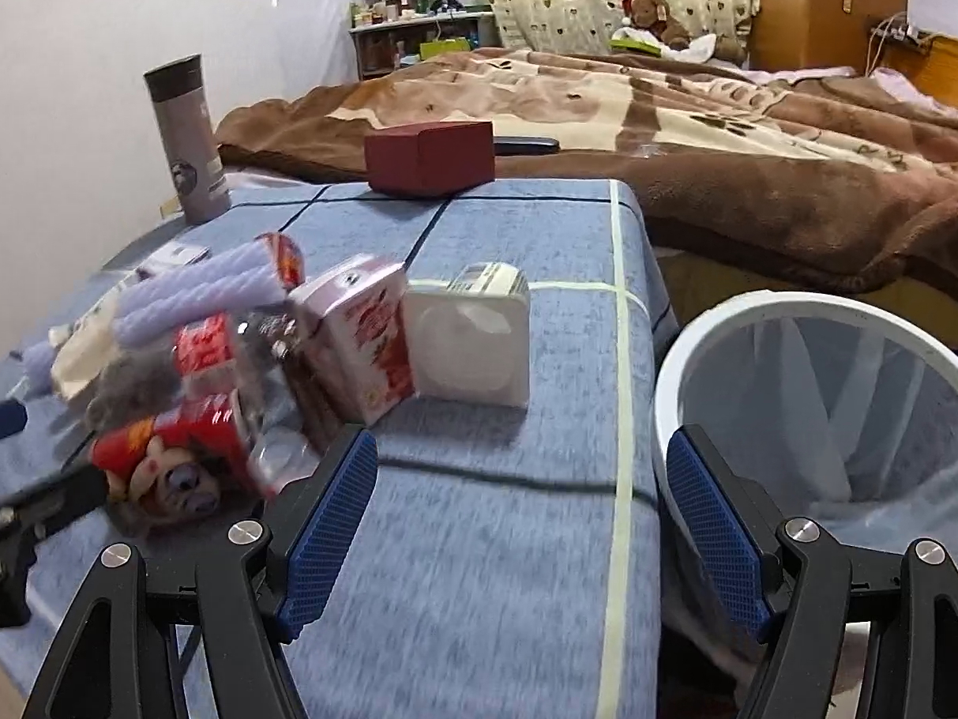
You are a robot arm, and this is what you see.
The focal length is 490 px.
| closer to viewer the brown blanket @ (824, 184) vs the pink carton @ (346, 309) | The pink carton |
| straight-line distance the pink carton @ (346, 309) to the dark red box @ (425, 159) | 27cm |
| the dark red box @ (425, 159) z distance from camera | 43cm |
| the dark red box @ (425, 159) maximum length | 14cm |
